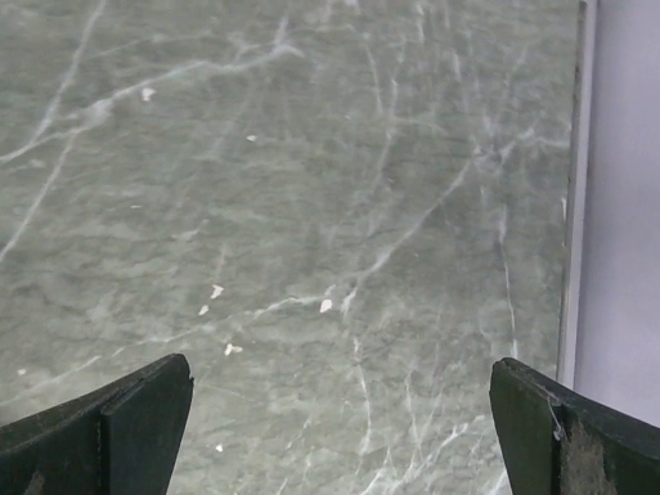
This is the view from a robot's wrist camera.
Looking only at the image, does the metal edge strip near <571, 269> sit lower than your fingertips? No
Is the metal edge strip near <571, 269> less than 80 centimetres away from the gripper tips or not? Yes
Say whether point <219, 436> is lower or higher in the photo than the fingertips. Lower
